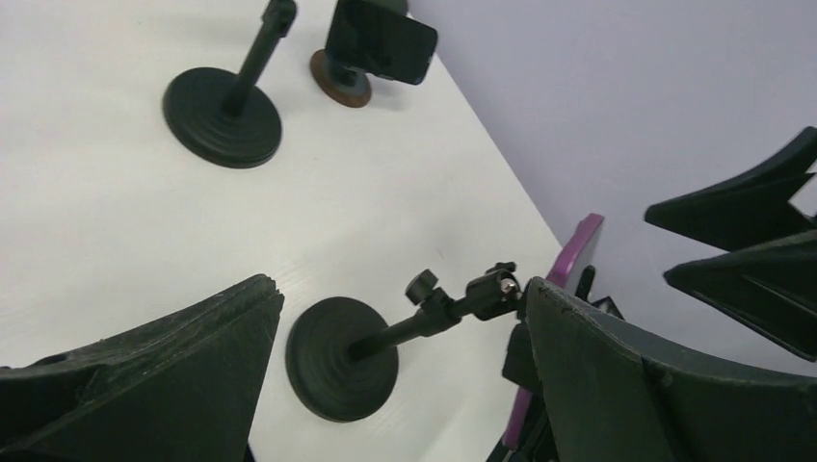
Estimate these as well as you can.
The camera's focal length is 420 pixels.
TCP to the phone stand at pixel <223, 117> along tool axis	25.9 centimeters
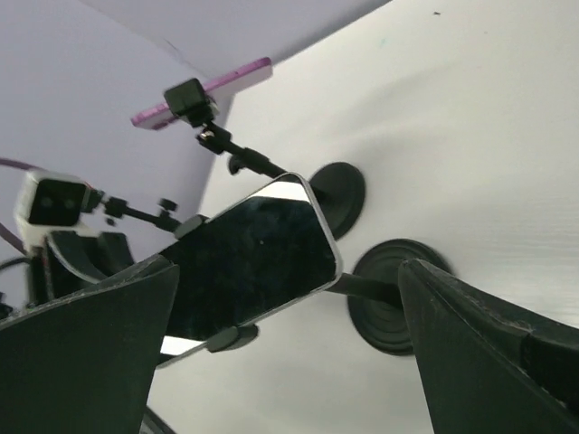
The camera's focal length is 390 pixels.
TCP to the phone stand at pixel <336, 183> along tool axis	27.5 centimeters
